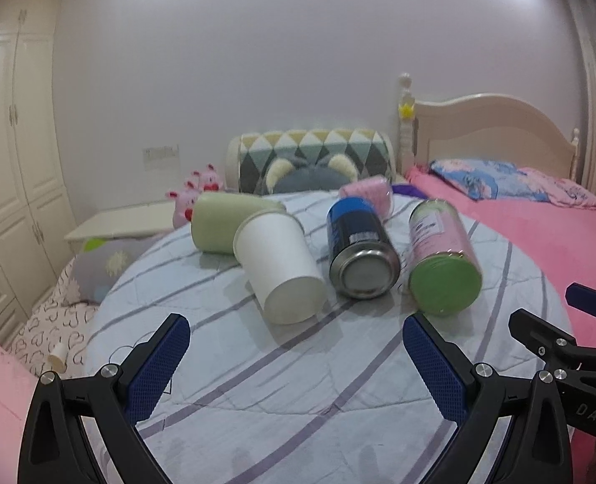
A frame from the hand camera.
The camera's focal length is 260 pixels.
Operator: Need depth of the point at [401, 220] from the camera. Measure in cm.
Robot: 37.0 cm
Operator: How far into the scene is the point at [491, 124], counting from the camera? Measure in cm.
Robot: 103.8 cm
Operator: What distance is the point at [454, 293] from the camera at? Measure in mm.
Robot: 179 mm
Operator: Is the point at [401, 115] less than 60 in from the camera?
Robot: yes
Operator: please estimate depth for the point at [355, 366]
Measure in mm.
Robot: 163 mm
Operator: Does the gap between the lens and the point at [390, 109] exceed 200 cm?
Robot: no
